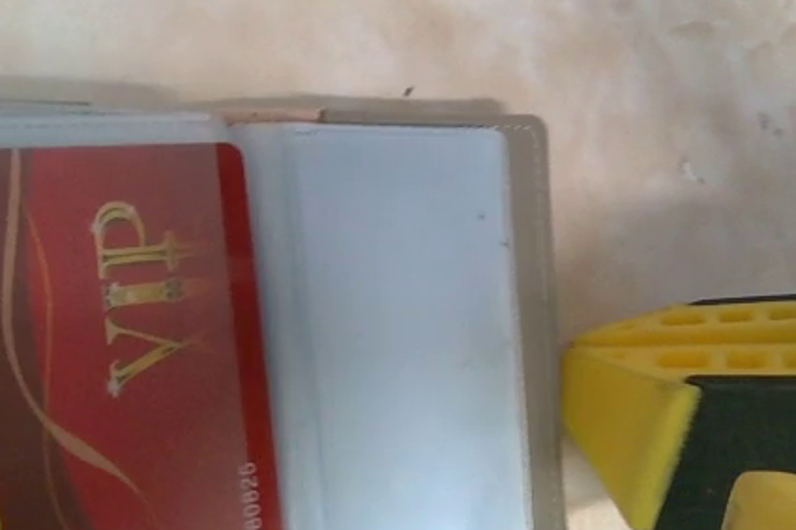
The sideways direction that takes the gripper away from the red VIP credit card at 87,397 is right.
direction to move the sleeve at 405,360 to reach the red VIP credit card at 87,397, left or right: left
